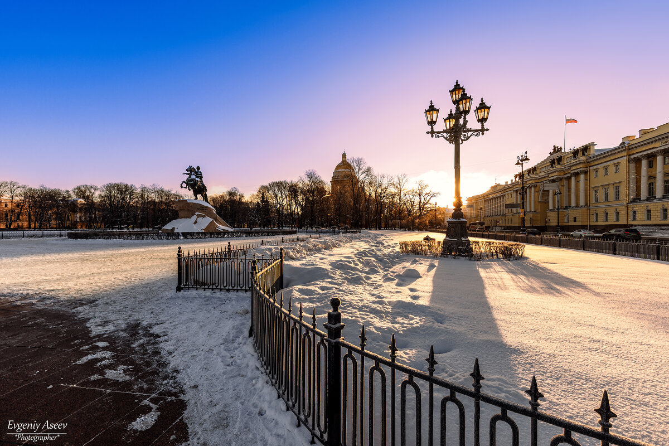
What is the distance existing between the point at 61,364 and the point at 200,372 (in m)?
2.27

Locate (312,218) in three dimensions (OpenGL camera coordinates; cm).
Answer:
(-475, 90, -5934)

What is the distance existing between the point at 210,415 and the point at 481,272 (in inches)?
425

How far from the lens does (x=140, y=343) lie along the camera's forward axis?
5195mm

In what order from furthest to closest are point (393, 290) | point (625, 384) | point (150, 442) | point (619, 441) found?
point (393, 290) → point (625, 384) → point (150, 442) → point (619, 441)

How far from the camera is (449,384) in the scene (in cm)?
187

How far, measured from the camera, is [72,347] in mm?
4980

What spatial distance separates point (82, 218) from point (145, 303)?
98.0 metres

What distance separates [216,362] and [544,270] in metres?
12.6

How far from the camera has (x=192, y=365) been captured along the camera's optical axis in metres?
4.41

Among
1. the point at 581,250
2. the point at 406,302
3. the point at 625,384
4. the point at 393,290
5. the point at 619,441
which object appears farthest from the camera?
the point at 581,250

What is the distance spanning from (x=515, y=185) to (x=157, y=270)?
80473 mm

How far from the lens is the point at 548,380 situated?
3.61 meters

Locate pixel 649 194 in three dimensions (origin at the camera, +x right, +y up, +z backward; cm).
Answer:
(4518, 412, -3953)

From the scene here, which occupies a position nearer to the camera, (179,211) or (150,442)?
(150,442)

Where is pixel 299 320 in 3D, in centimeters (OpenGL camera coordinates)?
(-40, -112, -314)

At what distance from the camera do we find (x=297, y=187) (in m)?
71.8

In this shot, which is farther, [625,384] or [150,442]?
[625,384]

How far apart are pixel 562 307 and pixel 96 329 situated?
1040 cm

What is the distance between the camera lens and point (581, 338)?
15.7 ft

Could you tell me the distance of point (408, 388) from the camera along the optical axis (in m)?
3.63

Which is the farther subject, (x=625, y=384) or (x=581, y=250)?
(x=581, y=250)

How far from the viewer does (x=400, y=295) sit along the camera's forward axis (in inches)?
291
